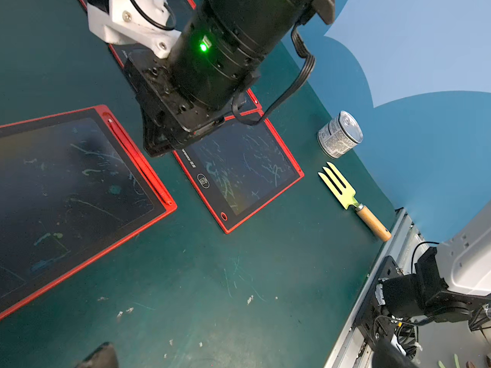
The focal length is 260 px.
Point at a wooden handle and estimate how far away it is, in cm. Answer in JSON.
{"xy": [371, 220], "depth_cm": 50.9}
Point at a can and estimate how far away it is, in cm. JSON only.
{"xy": [340, 135], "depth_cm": 51.2}
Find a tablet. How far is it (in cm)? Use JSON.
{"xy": [8, 204], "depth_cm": 21.4}
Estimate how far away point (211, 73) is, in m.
0.177
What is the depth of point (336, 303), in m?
0.390
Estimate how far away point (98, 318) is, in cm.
21.8
